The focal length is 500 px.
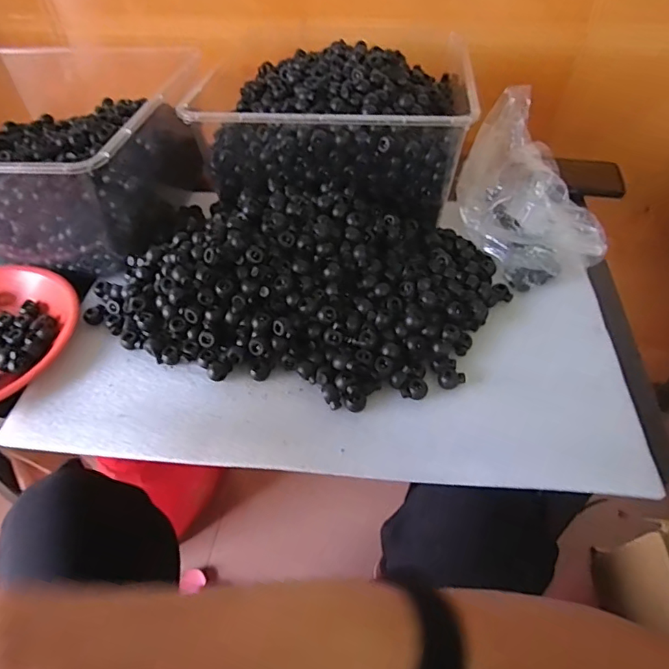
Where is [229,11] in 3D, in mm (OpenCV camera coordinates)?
(-181, -554, 865)

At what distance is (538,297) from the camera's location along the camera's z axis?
1.648ft

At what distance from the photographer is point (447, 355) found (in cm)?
44.2

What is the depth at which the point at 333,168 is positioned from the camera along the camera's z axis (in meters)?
0.521

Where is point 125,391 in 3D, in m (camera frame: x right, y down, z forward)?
(-0.184, 0.050, 0.441)

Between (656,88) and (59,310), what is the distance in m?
0.965

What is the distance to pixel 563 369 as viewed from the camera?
1.484 feet

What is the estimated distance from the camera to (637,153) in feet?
2.977

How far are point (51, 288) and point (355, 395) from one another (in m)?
0.344

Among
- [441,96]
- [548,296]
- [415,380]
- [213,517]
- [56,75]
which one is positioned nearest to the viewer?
[415,380]

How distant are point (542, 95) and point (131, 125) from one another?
2.402 ft

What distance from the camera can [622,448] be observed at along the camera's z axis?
15.52 inches

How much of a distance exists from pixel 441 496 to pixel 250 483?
0.676m

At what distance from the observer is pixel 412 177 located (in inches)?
20.40

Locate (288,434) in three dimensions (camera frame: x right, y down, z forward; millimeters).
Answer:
(-37, 81, 408)

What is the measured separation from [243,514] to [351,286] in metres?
0.823

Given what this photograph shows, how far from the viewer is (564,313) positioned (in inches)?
19.29

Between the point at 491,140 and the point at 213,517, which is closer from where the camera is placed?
the point at 491,140

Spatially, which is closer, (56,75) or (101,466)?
(56,75)

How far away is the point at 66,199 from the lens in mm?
500

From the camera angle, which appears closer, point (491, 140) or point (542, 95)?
point (491, 140)

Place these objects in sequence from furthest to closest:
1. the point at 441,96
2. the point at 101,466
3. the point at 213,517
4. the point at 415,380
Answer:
the point at 213,517, the point at 101,466, the point at 441,96, the point at 415,380
